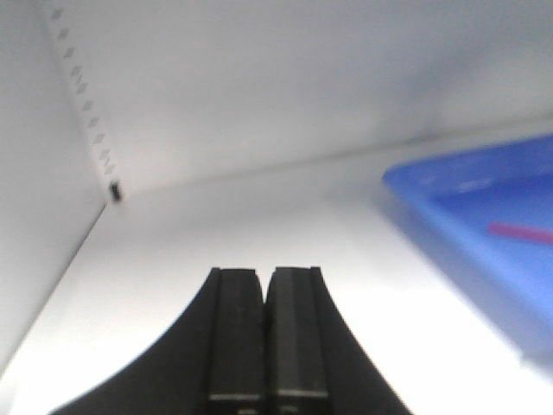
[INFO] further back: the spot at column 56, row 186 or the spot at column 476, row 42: the spot at column 476, row 42
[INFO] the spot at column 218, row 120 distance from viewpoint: 50 cm
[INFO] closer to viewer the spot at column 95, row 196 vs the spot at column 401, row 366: the spot at column 401, row 366
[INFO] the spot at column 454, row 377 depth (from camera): 21 cm
